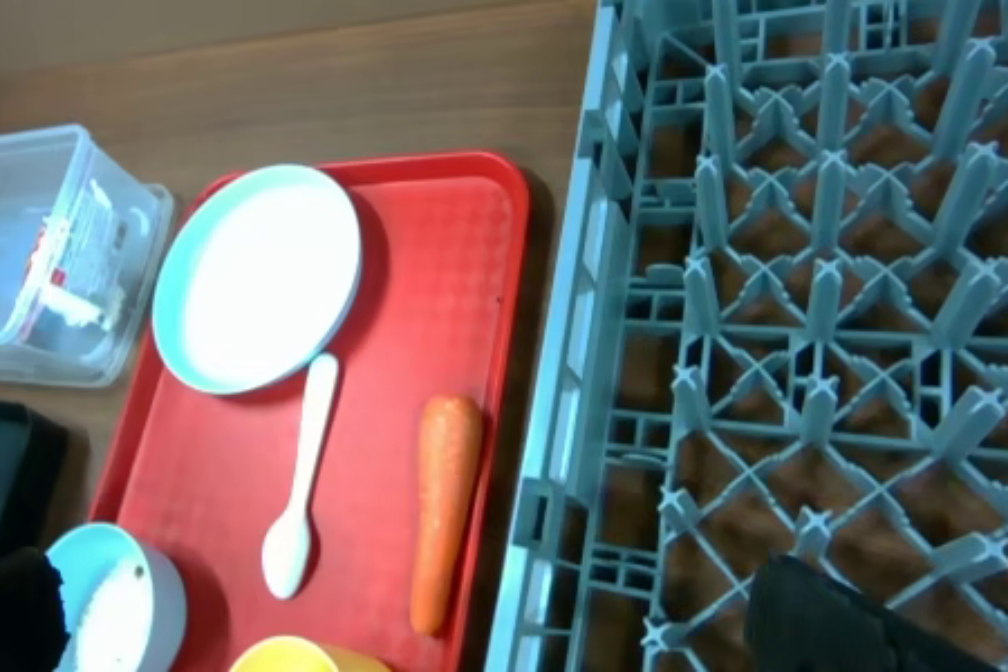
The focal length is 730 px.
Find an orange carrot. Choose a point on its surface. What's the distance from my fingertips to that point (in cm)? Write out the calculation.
Where the fingertips would meet: pixel (401, 587), depth ≈ 9.5 cm
Orange carrot: pixel (451, 431), depth ≈ 40.7 cm
Ahead = object depth - fingertip depth = 40.7 - 9.5 = 31.2 cm
Right of the fingertips ≈ 2.7 cm
Down from the fingertips ≈ 2.7 cm
Distance = √(ahead² + right² + down²) = √(31.2² + 2.7² + 2.7²) = 31.4 cm
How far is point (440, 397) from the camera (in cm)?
42.0
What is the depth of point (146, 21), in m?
0.691
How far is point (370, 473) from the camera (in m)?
0.455
